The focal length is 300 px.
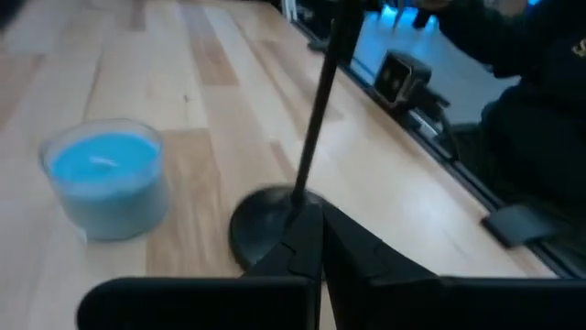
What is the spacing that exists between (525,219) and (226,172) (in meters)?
0.221

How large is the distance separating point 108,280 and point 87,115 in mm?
150

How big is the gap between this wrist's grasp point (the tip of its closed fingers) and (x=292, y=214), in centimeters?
6.2

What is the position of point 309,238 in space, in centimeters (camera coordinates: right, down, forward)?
(0.4, 1.8, 7.6)

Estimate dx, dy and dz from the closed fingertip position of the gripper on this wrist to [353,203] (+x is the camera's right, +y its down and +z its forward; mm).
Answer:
(31, 5, 99)

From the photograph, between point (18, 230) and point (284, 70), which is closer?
point (18, 230)

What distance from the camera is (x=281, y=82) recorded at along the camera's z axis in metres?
0.334

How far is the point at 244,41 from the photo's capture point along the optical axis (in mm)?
415

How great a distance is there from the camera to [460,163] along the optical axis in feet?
0.877

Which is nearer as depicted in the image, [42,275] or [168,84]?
[42,275]

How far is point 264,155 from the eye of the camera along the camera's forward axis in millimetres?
231

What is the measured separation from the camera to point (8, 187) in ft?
0.554

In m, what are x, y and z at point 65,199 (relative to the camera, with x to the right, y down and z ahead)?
(-0.107, 0.014, 0.137)

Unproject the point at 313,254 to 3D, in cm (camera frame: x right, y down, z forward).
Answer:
(0.4, 2.0, 6.8)

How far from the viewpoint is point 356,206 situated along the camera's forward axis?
0.205 meters

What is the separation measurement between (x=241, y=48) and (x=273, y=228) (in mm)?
307

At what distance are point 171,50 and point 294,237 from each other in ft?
1.137

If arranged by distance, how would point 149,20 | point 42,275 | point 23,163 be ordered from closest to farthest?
1. point 42,275
2. point 23,163
3. point 149,20

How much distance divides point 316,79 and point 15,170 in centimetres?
28.7

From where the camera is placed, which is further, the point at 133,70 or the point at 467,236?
the point at 133,70

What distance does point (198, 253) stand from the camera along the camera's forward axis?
158mm

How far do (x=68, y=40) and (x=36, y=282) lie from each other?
303 millimetres

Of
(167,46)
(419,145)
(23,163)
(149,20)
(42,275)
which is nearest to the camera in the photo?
(42,275)

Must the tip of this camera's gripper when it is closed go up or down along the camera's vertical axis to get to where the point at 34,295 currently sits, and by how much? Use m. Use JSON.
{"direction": "down", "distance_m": 0.037}

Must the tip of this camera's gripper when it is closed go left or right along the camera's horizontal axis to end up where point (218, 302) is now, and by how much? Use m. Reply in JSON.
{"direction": "left", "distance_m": 0.019}

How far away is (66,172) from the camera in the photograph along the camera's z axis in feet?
0.450

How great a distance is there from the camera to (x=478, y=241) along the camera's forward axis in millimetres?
200
